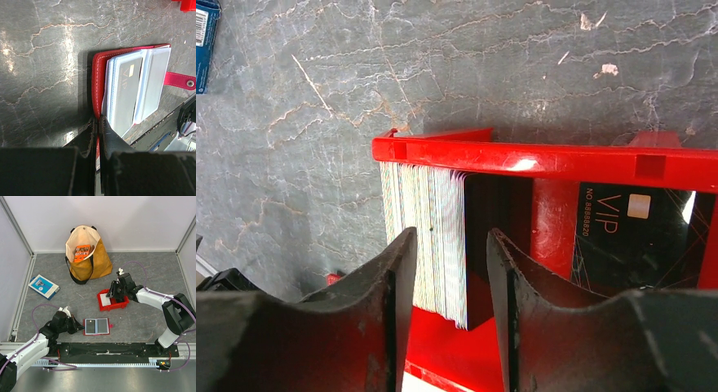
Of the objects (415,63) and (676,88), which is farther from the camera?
(415,63)

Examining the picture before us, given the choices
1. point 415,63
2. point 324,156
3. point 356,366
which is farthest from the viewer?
point 324,156

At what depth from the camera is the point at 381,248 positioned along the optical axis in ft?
0.898

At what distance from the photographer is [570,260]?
17.8 cm

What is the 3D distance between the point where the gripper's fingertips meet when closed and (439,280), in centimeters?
3.4

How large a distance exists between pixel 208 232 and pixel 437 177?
1.618ft

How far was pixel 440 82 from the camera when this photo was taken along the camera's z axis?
0.671 feet

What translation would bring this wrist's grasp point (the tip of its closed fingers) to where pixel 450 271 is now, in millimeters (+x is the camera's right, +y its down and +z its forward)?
(0, 21, 16)

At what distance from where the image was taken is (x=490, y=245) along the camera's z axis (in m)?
0.136

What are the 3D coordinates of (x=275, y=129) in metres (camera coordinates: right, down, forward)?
(-0.180, -0.068, 0.317)

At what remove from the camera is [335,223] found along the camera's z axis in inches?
11.79

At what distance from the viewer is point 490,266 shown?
14.1cm

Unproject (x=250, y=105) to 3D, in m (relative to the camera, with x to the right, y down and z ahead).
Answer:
(-0.215, -0.096, 0.331)

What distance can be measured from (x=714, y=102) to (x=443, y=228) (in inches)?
5.19

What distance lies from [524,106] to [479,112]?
0.094ft

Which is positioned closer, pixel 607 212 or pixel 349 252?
pixel 607 212

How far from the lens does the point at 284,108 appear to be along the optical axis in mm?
300

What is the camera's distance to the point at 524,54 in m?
0.173

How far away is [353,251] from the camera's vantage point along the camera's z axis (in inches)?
11.63

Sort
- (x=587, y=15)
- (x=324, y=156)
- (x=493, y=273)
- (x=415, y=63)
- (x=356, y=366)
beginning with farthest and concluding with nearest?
(x=324, y=156)
(x=415, y=63)
(x=587, y=15)
(x=493, y=273)
(x=356, y=366)

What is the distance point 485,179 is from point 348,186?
0.531ft

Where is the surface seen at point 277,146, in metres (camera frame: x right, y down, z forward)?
(-0.180, -0.051, 0.322)

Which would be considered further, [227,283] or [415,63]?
[227,283]

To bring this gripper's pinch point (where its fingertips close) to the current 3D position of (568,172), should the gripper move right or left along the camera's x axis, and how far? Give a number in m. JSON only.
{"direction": "right", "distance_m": 0.037}

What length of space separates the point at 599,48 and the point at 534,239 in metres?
0.105

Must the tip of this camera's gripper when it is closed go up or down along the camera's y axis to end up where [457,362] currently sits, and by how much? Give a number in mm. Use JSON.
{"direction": "down", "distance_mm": 64}

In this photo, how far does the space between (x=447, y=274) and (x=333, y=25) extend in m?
0.207
